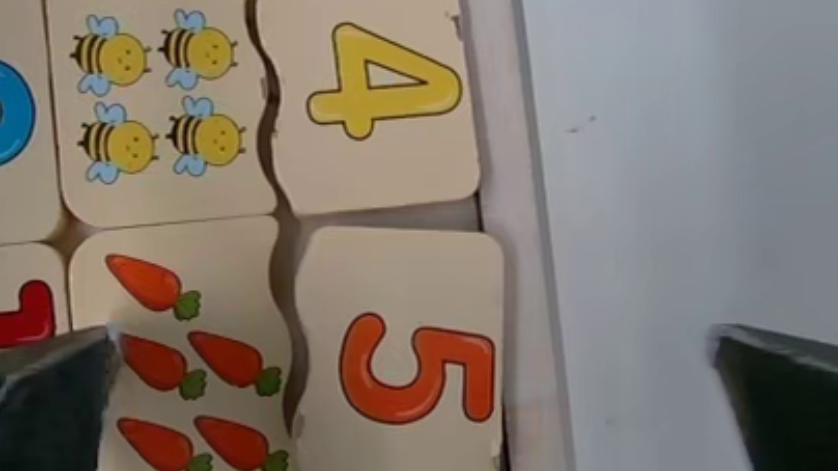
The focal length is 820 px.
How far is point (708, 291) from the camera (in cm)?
12.0
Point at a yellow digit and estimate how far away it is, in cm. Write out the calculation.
Pixel: (359, 104)
Opposite edges: (367, 137), (404, 49)
Size in pixels = sqrt((404 - 367)^2 + (137 - 49)^2) = 95 px
Real size ≈ 1.3 cm
Distance = focal length * real size / size in pixels = 820 * 1.3 / 95 = 11.2 cm
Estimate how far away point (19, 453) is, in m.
0.073
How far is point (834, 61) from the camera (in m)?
0.122
